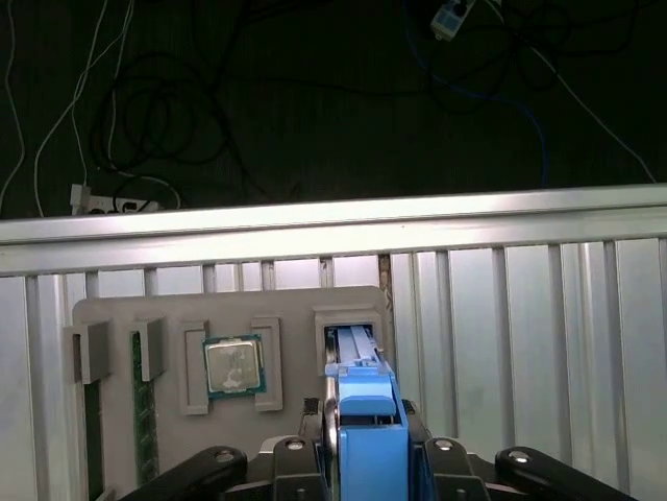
Prompt: If a divider is placed between the disk and the processor chip near (x=231, y=365), on which side of it in the image does the disk end up, left or right?
Response: Right

Prompt: Between the processor chip near (x=231, y=365) and the disk, which has the smaller pixel column number, counting from the image's left edge: the disk or the processor chip near (x=231, y=365)?
Response: The processor chip

Prompt: If depth is the z coordinate along the optical axis, pointing away from the lens, is the depth of the processor chip near (x=231, y=365) lower than that of the disk?
Response: No

Prompt: Would a stick that only spans the distance from the camera to the processor chip near (x=231, y=365) be long enough to touch the disk from the camera?
Response: Yes

